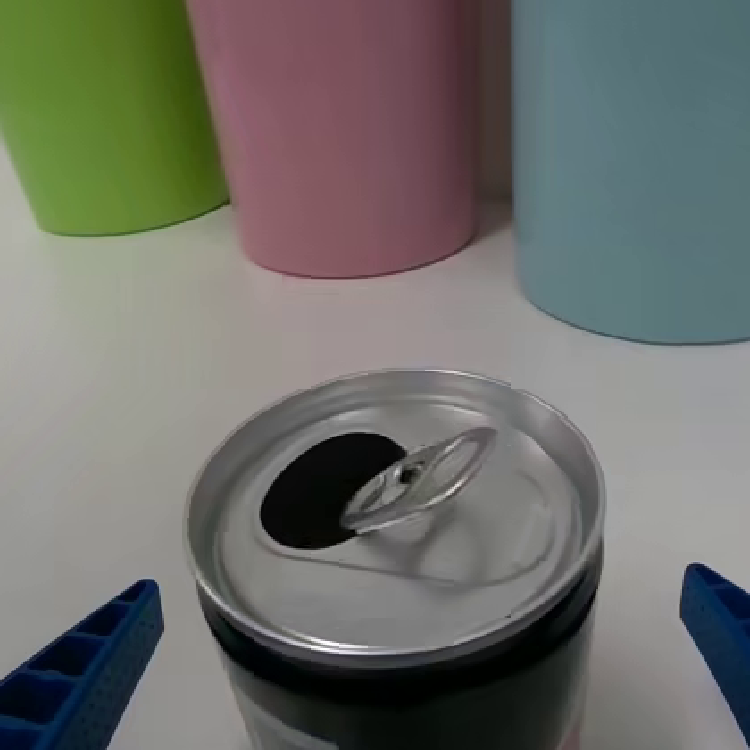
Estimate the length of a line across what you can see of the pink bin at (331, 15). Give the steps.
Physical span ~ 13.9 cm
Edge pixels: (199, 47), (472, 47)
Span in the image = 472 - 199 = 273 px
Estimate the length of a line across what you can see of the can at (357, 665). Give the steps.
Physical span ~ 4.4 cm
Edge pixels: (225, 665), (586, 665)
Span in the image = 586 - 225 = 361 px
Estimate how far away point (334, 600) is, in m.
0.076
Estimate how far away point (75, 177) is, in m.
0.447
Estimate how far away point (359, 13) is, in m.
0.318
